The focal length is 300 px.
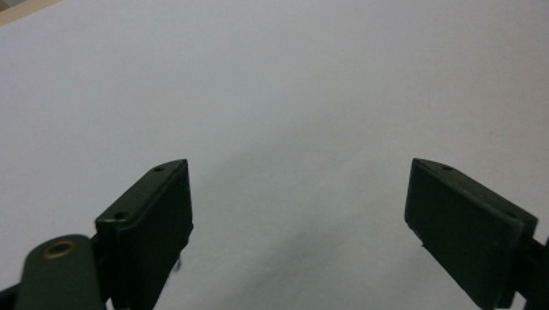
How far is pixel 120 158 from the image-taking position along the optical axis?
18.1 centimetres

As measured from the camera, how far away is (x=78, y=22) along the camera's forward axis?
27.6cm

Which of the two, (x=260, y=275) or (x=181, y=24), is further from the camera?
(x=181, y=24)

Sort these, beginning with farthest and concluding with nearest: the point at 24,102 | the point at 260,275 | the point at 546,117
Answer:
the point at 24,102
the point at 546,117
the point at 260,275

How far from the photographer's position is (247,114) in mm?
186

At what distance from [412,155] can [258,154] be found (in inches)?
3.24

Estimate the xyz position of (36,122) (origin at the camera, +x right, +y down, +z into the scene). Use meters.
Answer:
(-0.168, -0.023, 0.210)

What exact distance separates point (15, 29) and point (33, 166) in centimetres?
18.7

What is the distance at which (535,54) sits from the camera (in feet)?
0.591

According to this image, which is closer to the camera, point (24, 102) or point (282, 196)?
point (282, 196)

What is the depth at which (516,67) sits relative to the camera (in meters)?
0.177

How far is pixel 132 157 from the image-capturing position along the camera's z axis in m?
0.181

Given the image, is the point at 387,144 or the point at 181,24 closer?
the point at 387,144

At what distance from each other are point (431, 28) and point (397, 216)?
0.472 feet

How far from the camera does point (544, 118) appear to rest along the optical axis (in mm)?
156

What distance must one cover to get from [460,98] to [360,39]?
78 millimetres

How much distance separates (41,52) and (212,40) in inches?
6.10

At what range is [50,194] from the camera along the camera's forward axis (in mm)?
175

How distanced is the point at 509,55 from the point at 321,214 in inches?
6.20

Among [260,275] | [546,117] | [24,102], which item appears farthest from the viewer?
[24,102]

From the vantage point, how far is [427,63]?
0.189 metres

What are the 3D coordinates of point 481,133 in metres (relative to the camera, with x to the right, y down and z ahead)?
(0.110, -0.011, 0.156)

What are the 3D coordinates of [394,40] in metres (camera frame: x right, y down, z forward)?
(0.083, -0.079, 0.204)
